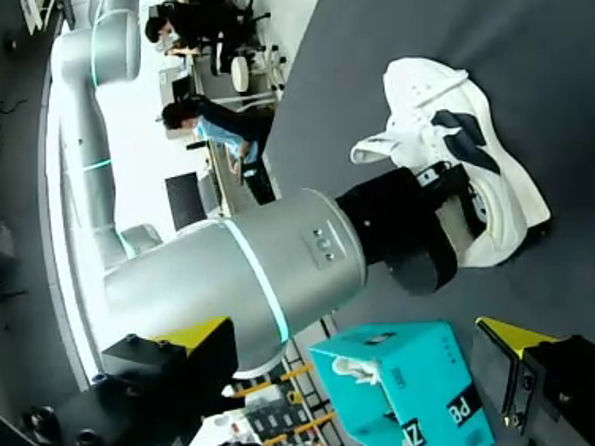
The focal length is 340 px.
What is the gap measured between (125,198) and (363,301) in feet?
10.716

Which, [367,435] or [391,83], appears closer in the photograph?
[391,83]

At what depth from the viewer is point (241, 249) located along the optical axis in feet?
0.682

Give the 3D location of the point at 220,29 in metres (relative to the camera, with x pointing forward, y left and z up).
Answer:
(2.993, 0.874, 1.964)

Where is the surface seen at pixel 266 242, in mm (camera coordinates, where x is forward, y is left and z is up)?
(211, 20, -13)

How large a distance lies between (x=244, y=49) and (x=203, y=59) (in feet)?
1.817

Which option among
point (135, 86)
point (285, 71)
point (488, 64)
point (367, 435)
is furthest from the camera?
point (135, 86)

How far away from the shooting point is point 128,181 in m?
3.366

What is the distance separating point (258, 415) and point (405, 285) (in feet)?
9.309

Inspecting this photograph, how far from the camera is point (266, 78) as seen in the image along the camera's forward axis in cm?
325.8

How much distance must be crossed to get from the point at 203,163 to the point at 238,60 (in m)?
1.341

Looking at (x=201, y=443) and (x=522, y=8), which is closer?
(x=522, y=8)

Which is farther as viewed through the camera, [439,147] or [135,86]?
[135,86]

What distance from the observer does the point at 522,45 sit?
253 mm

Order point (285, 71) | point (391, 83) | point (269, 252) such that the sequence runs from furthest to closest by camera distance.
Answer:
point (285, 71), point (391, 83), point (269, 252)

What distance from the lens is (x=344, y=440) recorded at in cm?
311.6

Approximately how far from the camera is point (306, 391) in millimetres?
3251

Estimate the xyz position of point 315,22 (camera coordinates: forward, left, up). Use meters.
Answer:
(0.628, -0.025, 0.429)

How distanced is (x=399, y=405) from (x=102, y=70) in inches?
29.70

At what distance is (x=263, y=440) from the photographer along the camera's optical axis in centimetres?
247.3

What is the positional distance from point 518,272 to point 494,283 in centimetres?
4.8

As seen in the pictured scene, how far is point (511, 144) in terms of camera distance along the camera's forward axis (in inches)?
12.29

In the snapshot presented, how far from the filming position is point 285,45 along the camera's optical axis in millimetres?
2636
